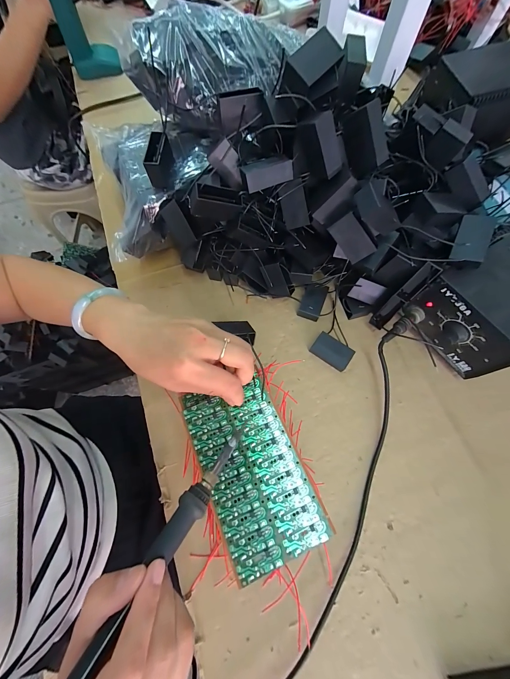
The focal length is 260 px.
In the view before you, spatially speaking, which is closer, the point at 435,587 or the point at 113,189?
the point at 435,587

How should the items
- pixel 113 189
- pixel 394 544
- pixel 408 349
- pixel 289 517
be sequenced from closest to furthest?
pixel 289 517, pixel 394 544, pixel 408 349, pixel 113 189

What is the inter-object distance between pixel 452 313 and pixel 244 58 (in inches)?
14.17

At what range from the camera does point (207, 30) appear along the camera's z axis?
27.8cm

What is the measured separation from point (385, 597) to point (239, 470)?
19.3cm

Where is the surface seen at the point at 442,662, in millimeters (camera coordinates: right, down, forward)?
(174, 301, 241)

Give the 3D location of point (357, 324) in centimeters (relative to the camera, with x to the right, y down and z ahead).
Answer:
(14.0, -2.1, 35.4)

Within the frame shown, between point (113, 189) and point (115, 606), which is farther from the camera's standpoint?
point (113, 189)

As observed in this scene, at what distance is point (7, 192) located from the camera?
1439 millimetres

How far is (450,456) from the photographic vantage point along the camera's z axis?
29.7cm

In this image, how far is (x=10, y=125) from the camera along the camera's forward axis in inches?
26.74

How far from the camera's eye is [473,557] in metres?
0.269

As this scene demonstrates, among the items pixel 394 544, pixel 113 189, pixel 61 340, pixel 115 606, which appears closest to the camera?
pixel 115 606

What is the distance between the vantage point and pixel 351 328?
13.88 inches

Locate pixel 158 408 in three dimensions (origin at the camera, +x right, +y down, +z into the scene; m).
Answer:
(-0.119, 0.085, 0.319)

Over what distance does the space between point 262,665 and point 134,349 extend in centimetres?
31.7

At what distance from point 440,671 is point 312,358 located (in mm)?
315

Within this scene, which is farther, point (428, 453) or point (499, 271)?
point (428, 453)

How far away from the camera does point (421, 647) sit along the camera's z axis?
0.246m

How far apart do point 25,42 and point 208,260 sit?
0.800 metres

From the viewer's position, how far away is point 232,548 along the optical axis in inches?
9.04

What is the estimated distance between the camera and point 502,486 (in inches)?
11.30

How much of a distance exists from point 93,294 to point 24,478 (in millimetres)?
171
